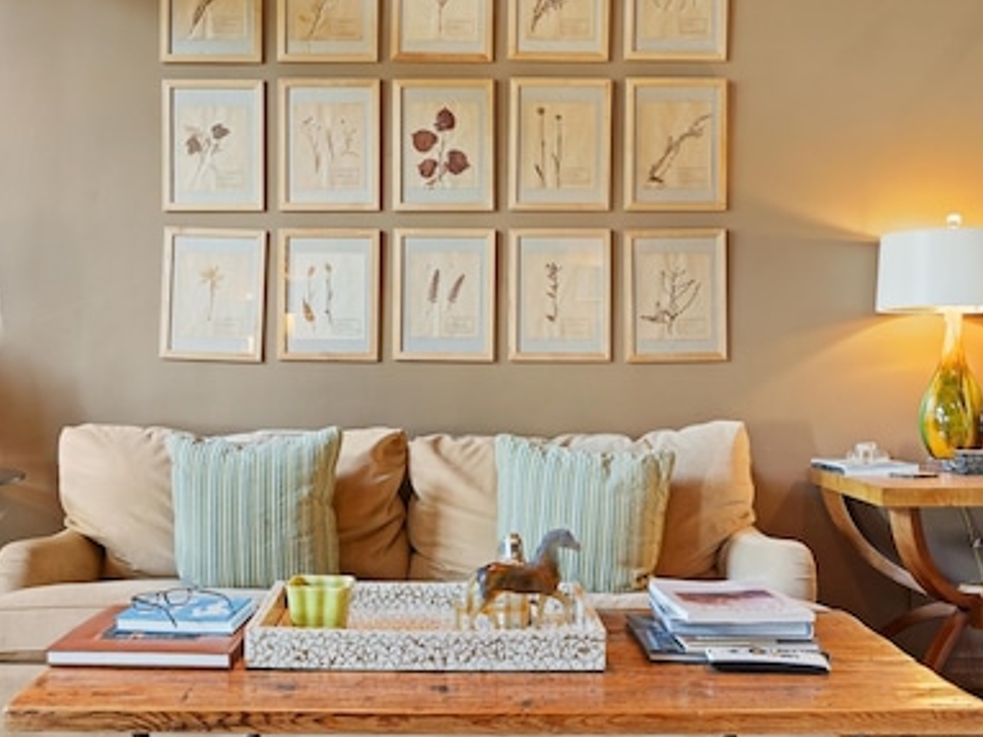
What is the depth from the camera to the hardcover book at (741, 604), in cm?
176.8
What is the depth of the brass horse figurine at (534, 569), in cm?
174.9
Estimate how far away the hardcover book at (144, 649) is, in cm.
168.2
